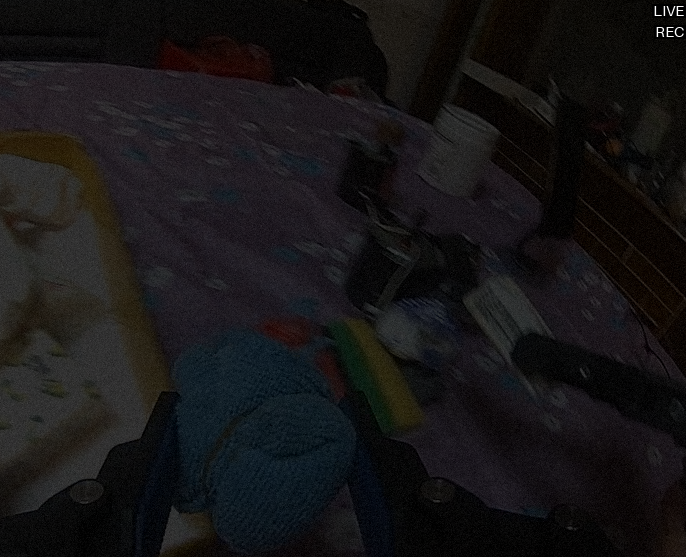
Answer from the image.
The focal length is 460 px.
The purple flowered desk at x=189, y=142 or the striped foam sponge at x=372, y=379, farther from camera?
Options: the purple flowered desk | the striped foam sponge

the purple flowered desk

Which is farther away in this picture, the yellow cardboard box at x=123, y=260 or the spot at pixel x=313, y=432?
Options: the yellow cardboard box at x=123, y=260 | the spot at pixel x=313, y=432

the yellow cardboard box at x=123, y=260

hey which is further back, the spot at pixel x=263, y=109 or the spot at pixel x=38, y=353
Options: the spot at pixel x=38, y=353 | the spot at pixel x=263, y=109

the spot at pixel x=263, y=109

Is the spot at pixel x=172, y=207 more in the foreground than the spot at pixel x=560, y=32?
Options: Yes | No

Yes

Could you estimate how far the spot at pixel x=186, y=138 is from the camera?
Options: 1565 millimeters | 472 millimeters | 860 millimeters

472 millimeters

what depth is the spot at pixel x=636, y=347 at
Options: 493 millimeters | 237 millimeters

493 millimeters

